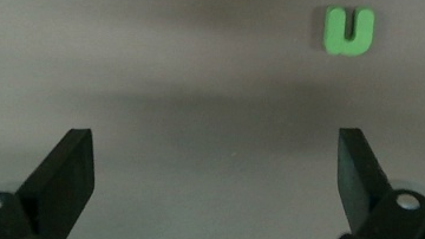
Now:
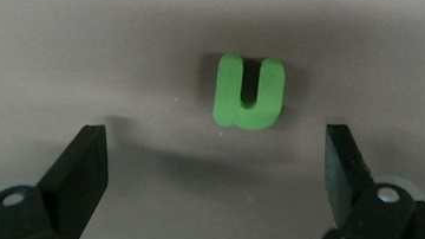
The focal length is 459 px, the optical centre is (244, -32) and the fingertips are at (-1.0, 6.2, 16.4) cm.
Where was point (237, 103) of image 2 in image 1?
[342, 38]
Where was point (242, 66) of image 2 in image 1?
[344, 13]
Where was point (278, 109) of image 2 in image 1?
[369, 41]
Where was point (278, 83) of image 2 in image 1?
[369, 23]
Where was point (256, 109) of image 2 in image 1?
[355, 41]
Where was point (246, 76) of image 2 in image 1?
[346, 19]
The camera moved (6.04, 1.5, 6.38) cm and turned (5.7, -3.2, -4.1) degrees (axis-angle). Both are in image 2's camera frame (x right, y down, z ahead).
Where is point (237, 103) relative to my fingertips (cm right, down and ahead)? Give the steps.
In image 1: (342, 38)
Lens distortion: small
With the camera's turn undone = (342, 38) rotated by (-5.7, 3.2, 4.1) degrees = (364, 95)
Parallax in x = 364 - 237 = 127 px
Pixels from centre = 364 - 244 = 120 px
Depth = (focal length · move right - pixels from centre · move ahead) / parallax = (459 · 6.04 - 120 · 6.38) / 127 = (2772.36 - 765.6) / 127 = 2006.76 / 127 = 15.8 cm
Right of the camera = (x - centre x) · depth / focal length = (237 - 244) · 15.8 / 459 = -0.2 cm
Down from the camera = (y - centre y) · depth / focal length = (103 - (-32)) · 15.8 / 459 = 4.6 cm
Offset = (right, down, depth) - fingertips = (-0.2, 4.6, 15.8) - (-1.0, 6.2, 16.4) = (0.8, -1.6, -0.6) cm
Would closing now pinch that exact spot? maybe
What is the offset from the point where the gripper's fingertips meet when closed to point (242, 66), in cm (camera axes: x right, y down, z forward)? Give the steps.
In image 1: (344, 13)
Lens distortion: small
With the camera's turn undone = (344, 13) rotated by (-5.7, 3.2, 4.1) degrees = (368, 69)
Parallax in x = 368 - 242 = 126 px
Pixels from centre = 368 - 244 = 124 px
Depth = (focal length · move right - pixels from centre · move ahead) / parallax = (459 · 6.04 - 124 · 6.38) / 126 = (2772.36 - 791.12) / 126 = 1981.24 / 126 = 15.7 cm
Right of the camera = (x - centre x) · depth / focal length = (242 - 244) · 15.7 / 459 = -0.1 cm
Down from the camera = (y - centre y) · depth / focal length = (66 - (-32)) · 15.7 / 459 = 3.4 cm
Offset = (right, down, depth) - fingertips = (-0.1, 3.4, 15.7) - (-1.0, 6.2, 16.4) = (0.9, -2.8, -0.7) cm
Would closing now pinch that exact spot? no
